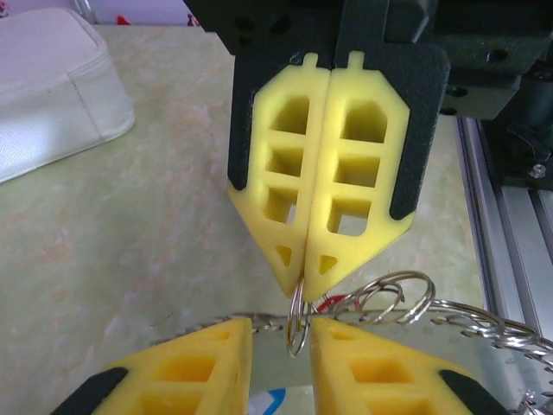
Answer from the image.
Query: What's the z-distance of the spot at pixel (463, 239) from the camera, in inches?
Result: 10.8
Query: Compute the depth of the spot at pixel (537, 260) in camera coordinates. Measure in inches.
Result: 10.2
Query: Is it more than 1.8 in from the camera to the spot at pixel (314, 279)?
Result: Yep.
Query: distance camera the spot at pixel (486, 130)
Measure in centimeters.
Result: 35.5
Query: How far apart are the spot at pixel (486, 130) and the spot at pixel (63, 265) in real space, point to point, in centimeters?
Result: 42.8
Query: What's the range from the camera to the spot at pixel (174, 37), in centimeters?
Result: 62.0
